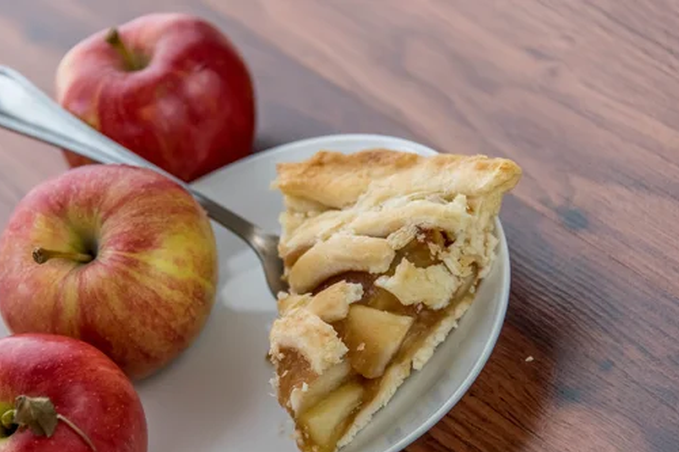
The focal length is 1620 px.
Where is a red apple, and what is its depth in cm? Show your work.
Pixel: (110, 264)
Opposite edges: (2, 236), (213, 293)
Apparent span = sqrt((213 - 2)^2 + (293 - 236)^2) = 219 px
True span: about 7.2 cm
Depth = focal length * true span / apparent span = 1620 * 7.2 / 219 = 53.3 cm
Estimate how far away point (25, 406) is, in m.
0.474
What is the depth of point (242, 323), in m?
0.562
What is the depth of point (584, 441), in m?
0.494
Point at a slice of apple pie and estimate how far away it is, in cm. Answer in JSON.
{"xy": [374, 277], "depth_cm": 51.7}
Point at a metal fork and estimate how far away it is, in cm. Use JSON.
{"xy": [87, 141], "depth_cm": 58.7}
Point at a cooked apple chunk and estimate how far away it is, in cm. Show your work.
Pixel: (374, 338)
Opposite edges: (359, 372), (384, 311)
Apparent span = sqrt((384 - 359)^2 + (372 - 311)^2) = 66 px
True span: about 2.1 cm
Depth = focal length * true span / apparent span = 1620 * 2.1 / 66 = 51.5 cm
